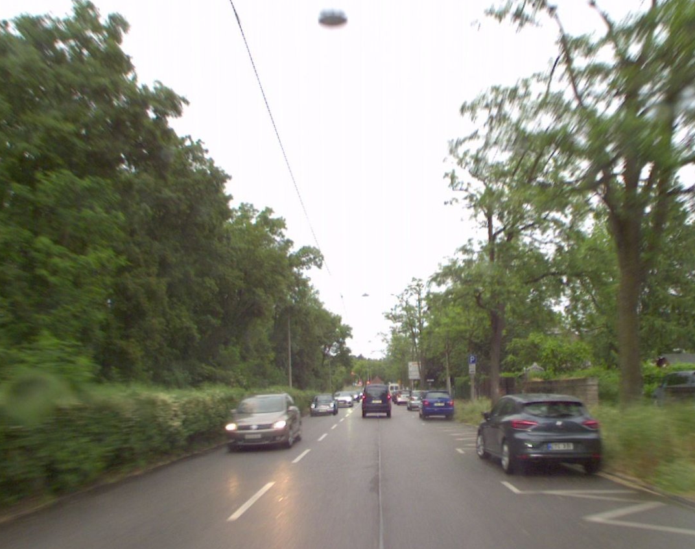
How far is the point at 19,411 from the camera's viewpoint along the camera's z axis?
8.68m

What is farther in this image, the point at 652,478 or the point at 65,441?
the point at 65,441

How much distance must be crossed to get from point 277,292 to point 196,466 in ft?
126

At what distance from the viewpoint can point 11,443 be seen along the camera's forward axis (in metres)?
8.52

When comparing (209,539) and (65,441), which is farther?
(65,441)

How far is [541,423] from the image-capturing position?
10.6 metres

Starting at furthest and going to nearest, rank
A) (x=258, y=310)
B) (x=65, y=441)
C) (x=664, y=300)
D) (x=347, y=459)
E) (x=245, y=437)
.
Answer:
(x=258, y=310), (x=664, y=300), (x=245, y=437), (x=347, y=459), (x=65, y=441)

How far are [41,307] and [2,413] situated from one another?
1574 cm

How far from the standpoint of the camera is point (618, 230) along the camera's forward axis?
42.2 feet

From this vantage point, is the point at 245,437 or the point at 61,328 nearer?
the point at 245,437

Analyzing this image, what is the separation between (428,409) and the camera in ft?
101

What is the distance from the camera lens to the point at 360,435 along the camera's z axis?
20.2 meters

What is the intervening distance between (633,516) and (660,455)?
274 centimetres

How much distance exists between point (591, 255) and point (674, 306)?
18590 millimetres

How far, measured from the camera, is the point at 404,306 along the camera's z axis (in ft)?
233

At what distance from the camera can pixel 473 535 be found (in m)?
6.20

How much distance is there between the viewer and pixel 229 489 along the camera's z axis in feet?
31.8

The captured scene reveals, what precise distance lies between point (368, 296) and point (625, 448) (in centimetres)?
3079

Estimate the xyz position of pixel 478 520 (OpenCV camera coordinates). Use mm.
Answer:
(1554, 2825, 6953)

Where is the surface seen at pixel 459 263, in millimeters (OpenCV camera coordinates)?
(5007, -427, 28080)

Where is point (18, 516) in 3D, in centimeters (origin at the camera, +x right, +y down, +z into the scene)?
(-452, 329, 844)

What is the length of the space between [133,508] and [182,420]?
24.1ft

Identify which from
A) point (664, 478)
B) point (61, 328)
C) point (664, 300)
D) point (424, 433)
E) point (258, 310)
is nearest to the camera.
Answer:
point (664, 478)
